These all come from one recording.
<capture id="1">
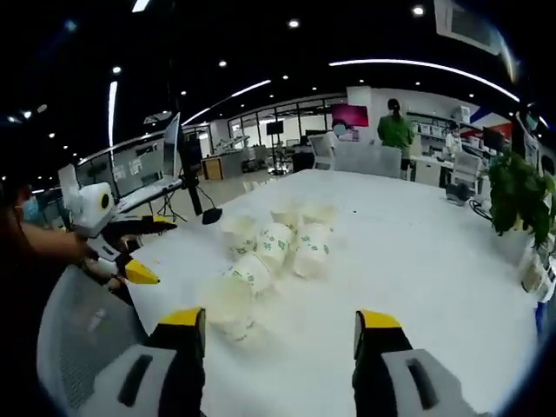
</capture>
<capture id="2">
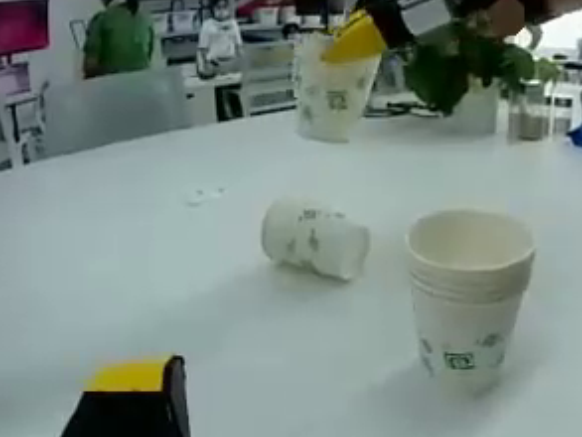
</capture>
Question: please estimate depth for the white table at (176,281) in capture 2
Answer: 41.8cm

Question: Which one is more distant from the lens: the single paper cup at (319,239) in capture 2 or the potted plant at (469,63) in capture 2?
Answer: the potted plant

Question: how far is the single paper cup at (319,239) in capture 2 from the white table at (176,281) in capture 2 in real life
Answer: 15.8cm

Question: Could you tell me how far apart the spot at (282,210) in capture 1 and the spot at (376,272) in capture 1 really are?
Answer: 23.8cm

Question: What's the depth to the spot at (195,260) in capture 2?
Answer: 45.5cm

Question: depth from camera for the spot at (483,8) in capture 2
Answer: 25.5cm

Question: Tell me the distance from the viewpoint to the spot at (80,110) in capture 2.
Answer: 106.9cm

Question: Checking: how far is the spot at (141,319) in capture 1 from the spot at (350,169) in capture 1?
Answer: 123.7cm

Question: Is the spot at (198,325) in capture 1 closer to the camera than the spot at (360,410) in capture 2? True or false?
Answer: true

